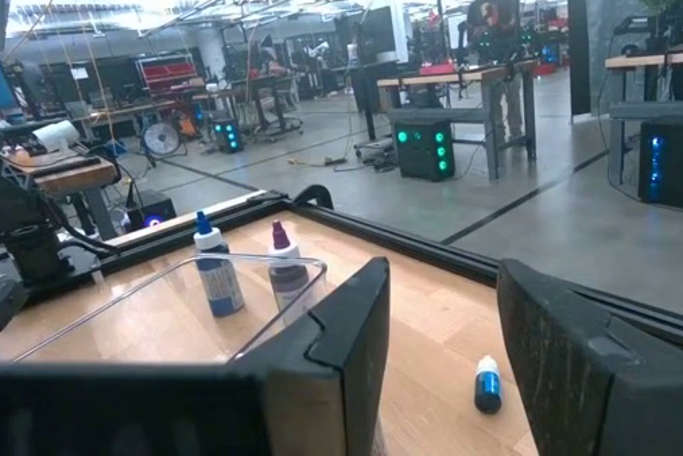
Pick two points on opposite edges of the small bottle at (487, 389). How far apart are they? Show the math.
Actual size ≈ 4.2 cm
Edge pixels: (487, 356), (487, 413)
Apparent size = 413 - 356 = 57 px
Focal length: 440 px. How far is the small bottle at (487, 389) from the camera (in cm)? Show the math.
Distance from the camera = focal length · actual size / apparent size = 440 · 4.2 / 57 = 32.4 cm
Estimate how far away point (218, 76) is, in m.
5.045
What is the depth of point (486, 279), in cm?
46.1
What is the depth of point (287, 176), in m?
4.488
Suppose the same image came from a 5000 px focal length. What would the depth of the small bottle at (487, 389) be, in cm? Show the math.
Distance from the camera = focal length · actual size / apparent size = 5000 · 4.2 / 57 = 368.4 cm
